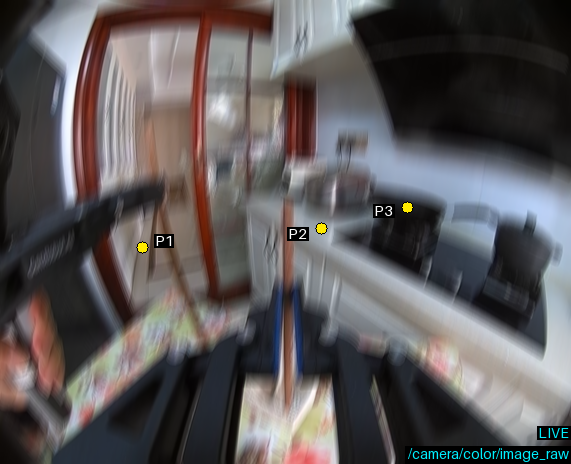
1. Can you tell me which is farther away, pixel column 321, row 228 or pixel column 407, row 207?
Pixel column 321, row 228
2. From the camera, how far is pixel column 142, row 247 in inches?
99.6 inches
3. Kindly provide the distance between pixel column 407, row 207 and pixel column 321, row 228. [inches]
14.2 inches
